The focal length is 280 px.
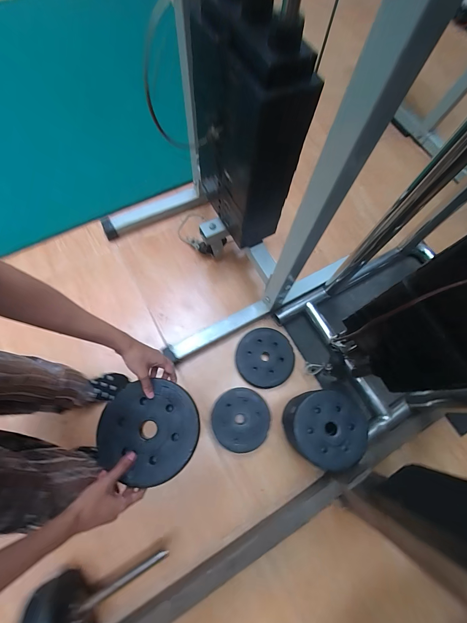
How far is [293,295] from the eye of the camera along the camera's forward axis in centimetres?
99.6

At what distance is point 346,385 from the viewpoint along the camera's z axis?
35.58 inches

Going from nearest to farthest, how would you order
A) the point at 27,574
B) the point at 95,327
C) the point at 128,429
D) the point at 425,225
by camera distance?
the point at 95,327 → the point at 128,429 → the point at 27,574 → the point at 425,225

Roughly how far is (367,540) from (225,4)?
123.0 centimetres

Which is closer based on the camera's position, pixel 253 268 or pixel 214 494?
pixel 214 494

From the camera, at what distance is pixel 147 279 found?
3.504ft

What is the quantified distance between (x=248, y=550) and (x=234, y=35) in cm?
110.0

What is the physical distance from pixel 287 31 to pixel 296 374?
80.9 cm

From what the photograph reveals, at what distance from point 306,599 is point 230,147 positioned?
113.2 centimetres

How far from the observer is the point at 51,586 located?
26.84 inches

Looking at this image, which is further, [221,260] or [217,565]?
[221,260]

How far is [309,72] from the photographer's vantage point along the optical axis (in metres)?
0.42

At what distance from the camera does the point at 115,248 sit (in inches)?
42.53

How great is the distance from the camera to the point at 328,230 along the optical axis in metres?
1.10

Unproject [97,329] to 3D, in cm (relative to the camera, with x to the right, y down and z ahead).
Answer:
(-19.9, 2.6, 41.6)

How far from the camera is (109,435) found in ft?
1.63

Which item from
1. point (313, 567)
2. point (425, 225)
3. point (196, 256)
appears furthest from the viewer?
point (196, 256)

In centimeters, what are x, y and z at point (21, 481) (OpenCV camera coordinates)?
(-40.4, 32.5, 54.8)

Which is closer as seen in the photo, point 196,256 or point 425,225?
point 425,225

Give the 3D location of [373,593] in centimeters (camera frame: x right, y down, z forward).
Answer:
(36.7, 73.9, 74.2)

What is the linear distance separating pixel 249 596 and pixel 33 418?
2.445 ft

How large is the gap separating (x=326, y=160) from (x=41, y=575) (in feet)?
3.60

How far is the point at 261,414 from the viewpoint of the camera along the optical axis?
0.83 m
